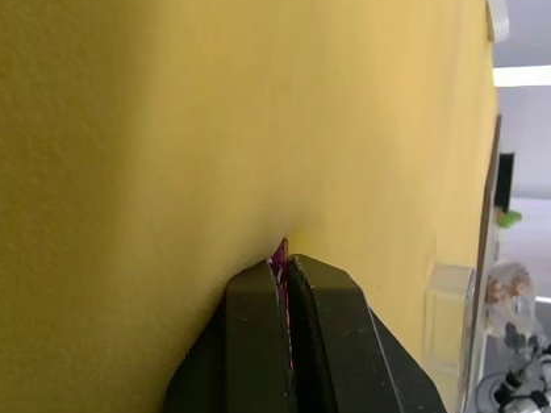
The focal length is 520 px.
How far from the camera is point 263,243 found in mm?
95

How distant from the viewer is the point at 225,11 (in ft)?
0.259

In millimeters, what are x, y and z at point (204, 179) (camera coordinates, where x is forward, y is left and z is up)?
(77, 11, 4)

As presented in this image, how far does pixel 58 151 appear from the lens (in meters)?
0.055

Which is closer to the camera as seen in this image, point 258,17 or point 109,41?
point 109,41

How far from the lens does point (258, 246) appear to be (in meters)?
0.093

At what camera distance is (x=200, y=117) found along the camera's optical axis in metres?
0.076

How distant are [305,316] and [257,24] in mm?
48

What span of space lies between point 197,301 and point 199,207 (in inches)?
0.56

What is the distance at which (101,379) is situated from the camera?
62 mm

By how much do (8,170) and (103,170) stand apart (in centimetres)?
1.2

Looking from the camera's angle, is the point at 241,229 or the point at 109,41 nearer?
the point at 109,41

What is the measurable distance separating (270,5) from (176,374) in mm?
63

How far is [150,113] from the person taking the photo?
0.066 m

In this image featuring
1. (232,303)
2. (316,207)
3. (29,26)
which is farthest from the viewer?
(316,207)

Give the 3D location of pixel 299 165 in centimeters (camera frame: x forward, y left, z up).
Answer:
(10.6, -0.5, 0.8)

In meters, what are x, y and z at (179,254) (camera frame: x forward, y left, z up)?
(0.072, 0.014, -0.007)

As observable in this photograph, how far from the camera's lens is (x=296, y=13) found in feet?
0.327

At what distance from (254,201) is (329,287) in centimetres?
2.1

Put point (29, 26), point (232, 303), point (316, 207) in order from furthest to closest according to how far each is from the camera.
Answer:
point (316, 207) > point (232, 303) > point (29, 26)

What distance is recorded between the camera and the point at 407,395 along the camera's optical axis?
0.063m
